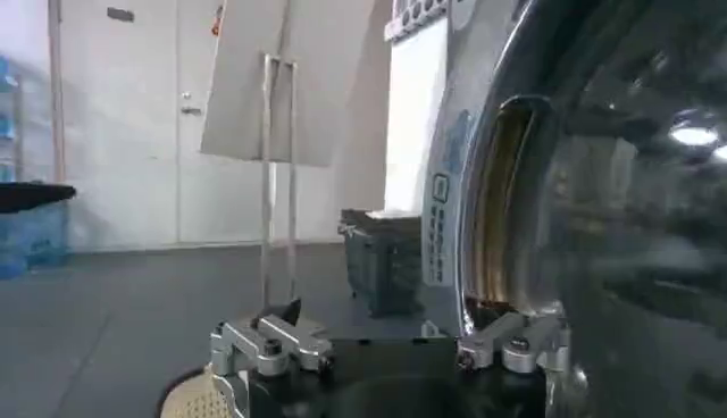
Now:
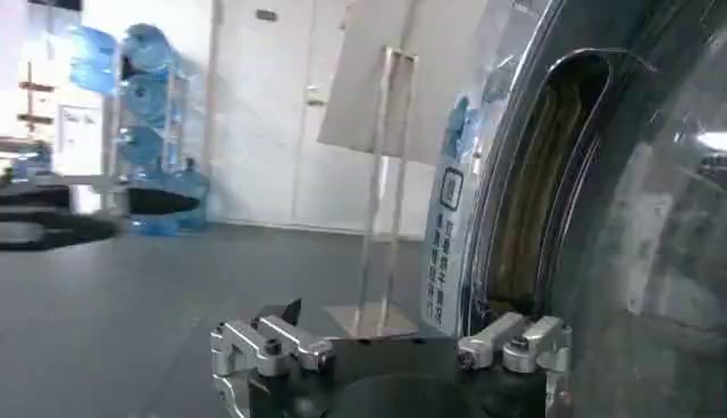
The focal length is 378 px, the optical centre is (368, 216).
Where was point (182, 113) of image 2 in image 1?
[17, 127]
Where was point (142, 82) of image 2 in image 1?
out of view
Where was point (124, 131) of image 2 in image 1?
out of view
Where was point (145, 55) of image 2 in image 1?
out of view
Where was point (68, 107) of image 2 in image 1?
out of view
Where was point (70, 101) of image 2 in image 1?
out of view
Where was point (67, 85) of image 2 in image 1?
out of view
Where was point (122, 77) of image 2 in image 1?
out of view
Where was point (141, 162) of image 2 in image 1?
out of view
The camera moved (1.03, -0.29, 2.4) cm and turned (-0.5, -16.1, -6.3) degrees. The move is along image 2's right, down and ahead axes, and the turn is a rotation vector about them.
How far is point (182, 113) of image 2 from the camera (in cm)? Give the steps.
In image 1: (17, 127)
Lens distortion: small
Without the rotation = (17, 127) rotated by (0.5, 16.1, 6.3) degrees = (186, 113)
Disparity in x = 186 - 182 = 4 px, too small to triangulate
Depth by eye ~ 292.2 cm
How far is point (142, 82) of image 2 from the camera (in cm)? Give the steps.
In image 1: out of view, so can't triangulate
Depth by eye ~ 263.0 cm
